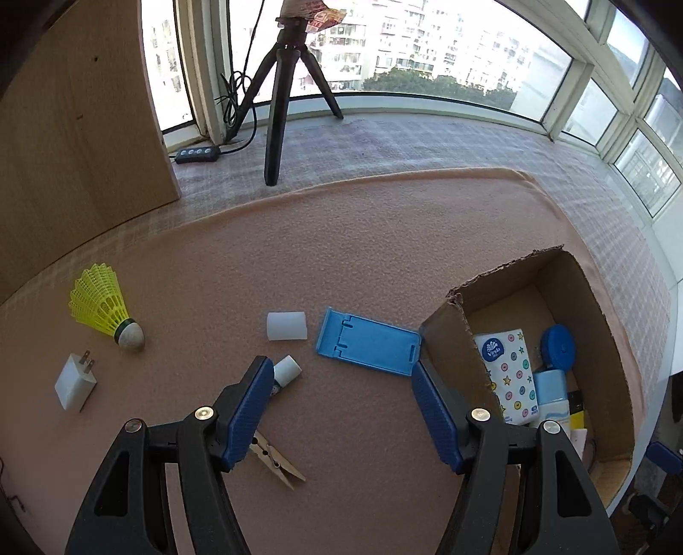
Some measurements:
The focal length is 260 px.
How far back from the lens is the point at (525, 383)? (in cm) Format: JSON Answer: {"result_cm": 15.3}
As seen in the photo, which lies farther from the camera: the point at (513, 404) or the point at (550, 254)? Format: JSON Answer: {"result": "point at (550, 254)"}
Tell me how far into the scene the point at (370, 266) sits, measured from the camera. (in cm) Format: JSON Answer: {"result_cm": 22.8}
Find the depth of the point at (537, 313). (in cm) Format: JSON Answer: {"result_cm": 21.6}
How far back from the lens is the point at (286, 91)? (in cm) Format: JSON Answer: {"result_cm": 21.3}
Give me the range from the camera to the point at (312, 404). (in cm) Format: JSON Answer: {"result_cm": 17.3}
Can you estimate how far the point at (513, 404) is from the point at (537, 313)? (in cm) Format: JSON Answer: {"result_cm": 12.0}
